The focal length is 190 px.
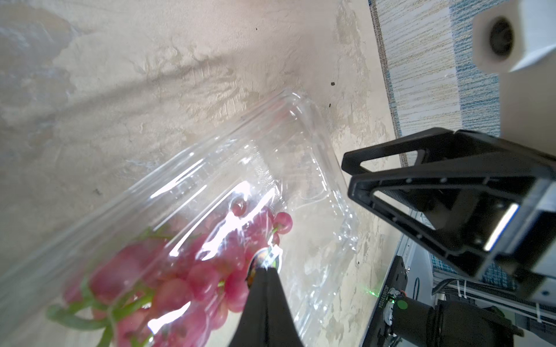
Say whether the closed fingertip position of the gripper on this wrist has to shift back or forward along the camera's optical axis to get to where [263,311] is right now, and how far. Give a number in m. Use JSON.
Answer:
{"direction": "back", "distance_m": 0.026}

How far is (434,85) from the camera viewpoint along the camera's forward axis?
411mm

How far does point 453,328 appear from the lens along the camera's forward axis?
27.7 centimetres

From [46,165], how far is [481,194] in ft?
0.753

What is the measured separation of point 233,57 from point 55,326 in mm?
196

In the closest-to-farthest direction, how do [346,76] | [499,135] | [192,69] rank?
[192,69] → [346,76] → [499,135]

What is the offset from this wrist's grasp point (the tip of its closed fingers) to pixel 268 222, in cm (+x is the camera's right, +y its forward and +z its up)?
(0.0, 8.0, 0.5)

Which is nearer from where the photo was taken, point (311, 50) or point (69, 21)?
point (69, 21)

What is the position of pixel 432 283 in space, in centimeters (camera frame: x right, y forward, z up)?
(48.0, 57.0, -31.9)

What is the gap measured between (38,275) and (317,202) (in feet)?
0.740

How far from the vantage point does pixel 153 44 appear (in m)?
0.131

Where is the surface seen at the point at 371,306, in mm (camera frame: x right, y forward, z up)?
(171, 324, -216)

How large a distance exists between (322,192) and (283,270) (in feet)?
0.328

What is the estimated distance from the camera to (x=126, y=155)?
11.9 centimetres

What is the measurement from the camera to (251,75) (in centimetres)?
18.2

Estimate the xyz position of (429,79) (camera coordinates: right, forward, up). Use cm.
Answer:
(34.3, 41.3, 17.8)

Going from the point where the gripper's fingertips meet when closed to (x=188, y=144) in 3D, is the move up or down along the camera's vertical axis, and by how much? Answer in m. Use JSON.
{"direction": "up", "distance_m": 0.066}

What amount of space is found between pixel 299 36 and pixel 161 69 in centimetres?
16.9

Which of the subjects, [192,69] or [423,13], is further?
[423,13]

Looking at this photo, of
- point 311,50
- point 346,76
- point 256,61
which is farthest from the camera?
point 346,76

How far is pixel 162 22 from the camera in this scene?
0.443ft

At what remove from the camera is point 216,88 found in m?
0.159

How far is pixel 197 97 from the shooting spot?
14.8 centimetres

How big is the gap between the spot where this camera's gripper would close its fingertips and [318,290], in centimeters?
17.4

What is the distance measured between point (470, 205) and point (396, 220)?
37 mm

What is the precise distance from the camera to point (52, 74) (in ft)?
0.329

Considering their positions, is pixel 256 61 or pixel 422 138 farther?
pixel 256 61
